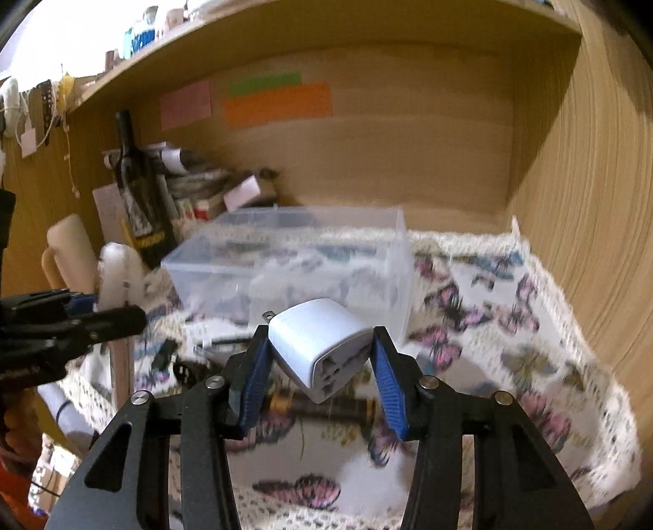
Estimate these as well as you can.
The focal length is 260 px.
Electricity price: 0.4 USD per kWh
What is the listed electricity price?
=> 0.4 USD per kWh
how far is it the dark bottle at pixel (138, 194) to the white plug adapter at pixel (322, 344)
Measure in inches.
=> 16 in
Compute the norm of the vector from pixel (376, 461) to pixel (210, 162). Measure in inches.
=> 22 in
please estimate depth for pixel (486, 383)
Measure in inches.
=> 7 in
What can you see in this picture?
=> My gripper is holding a white plug adapter, with a clear plastic container, a dark bottle and a butterfly-print cloth on a wooden shelf behind it.
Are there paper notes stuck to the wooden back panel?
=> Yes, there are.
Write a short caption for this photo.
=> A robot gripper holds a white plug adapter in front of a cluttered wooden shelf.
